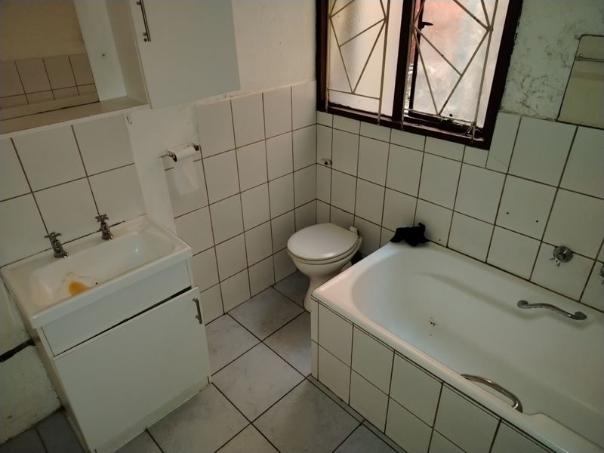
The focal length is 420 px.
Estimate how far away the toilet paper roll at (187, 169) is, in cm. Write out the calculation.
Endpoints: (184, 147), (190, 192)
True span ≈ 20.8 cm
Span in the image = sqrt((190 - 184)^2 + (192 - 147)^2) = 45 px
Distance = focal length * true span / span in the image = 420 * 20.8 / 45 = 194.1 cm
